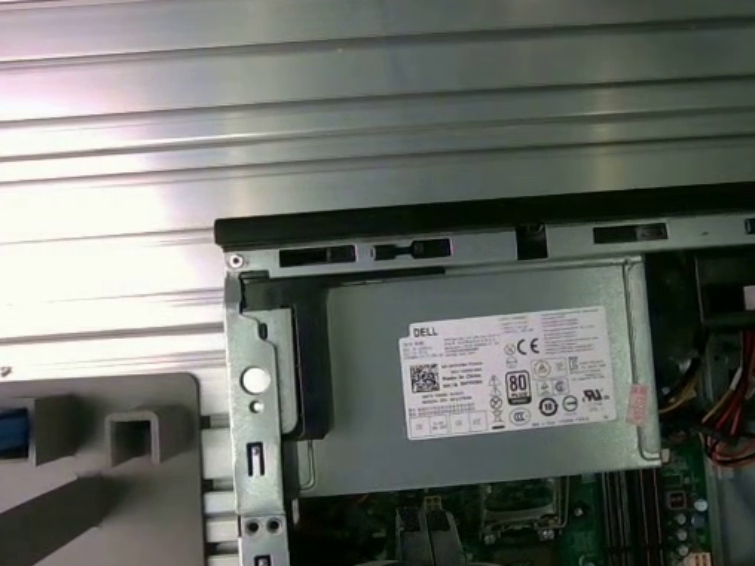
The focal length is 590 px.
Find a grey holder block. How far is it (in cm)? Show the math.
Location: (156, 433)
Endpoints: (107, 440), (190, 431)
Size in pixels = √((190 − 107)² + (440 − 431)²) = 83 px
Physical size ≈ 5.0 cm
Distance = focal length × physical size / size in pixels = 590 × 5.0 / 83 = 35.5 cm
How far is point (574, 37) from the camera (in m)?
0.38
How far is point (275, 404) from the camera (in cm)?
19.9
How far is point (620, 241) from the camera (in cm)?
20.9
